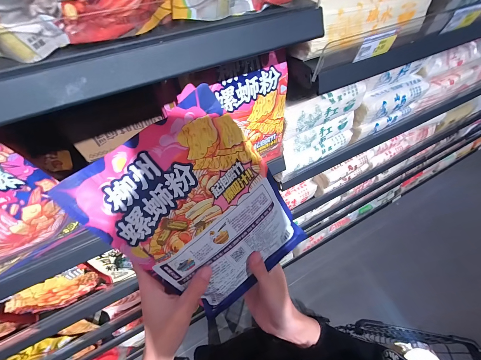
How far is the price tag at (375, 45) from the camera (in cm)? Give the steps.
Endpoints: (353, 62), (397, 29)
Real size ≈ 8.6 cm
Size in pixels = sqrt((397 - 353)^2 + (62 - 29)^2) = 55 px
Focal length ≈ 220 px
Depth = focal length * real size / size in pixels = 220 * 8.6 / 55 = 34.4 cm
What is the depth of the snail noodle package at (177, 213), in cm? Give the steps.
Endpoints: (124, 142), (240, 297)
Real size ≈ 23.6 cm
Size in pixels = sqrt((240 - 124)^2 + (297 - 142)^2) = 194 px
Depth = focal length * real size / size in pixels = 220 * 23.6 / 194 = 26.8 cm
